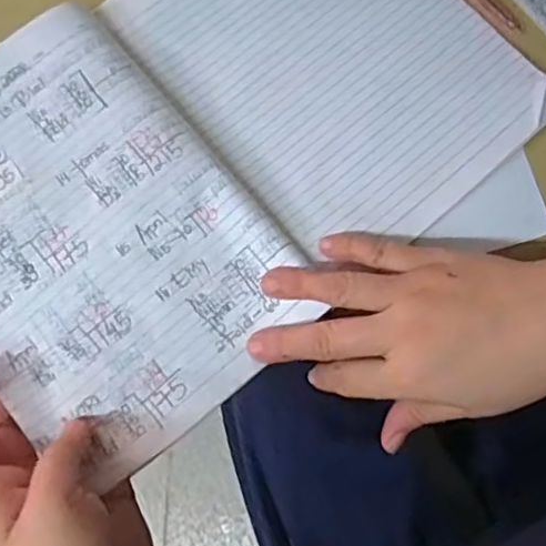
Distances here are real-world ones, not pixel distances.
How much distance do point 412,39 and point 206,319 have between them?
214 mm

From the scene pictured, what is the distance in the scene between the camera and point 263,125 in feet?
1.327

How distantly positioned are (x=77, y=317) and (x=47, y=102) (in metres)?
0.129

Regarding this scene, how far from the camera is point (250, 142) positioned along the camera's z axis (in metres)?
0.404

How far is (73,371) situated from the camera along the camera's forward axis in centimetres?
38.7

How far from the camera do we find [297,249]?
38.3 centimetres

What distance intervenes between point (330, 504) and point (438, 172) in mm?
276

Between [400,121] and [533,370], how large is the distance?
169 mm

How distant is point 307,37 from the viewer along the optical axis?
408mm

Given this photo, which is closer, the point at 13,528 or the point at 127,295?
the point at 13,528

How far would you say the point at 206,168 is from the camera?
38.6 cm

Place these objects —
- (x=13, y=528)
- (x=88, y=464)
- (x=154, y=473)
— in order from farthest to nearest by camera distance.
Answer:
(x=154, y=473) > (x=88, y=464) > (x=13, y=528)

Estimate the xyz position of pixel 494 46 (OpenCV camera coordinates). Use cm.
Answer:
(13.7, -14.1, 38.4)

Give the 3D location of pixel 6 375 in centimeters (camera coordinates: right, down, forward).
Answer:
(-14.3, 5.4, 38.9)

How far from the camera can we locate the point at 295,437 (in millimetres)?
564

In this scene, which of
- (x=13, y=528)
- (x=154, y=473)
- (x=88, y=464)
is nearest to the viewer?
(x=13, y=528)

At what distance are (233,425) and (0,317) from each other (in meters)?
0.285

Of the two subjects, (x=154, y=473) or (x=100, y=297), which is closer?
(x=100, y=297)

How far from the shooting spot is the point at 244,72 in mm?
412

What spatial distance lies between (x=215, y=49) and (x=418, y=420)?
0.256 m

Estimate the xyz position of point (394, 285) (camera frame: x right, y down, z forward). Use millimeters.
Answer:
(63, 6, 338)

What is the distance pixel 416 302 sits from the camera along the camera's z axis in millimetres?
330

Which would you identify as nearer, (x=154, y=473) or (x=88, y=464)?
(x=88, y=464)
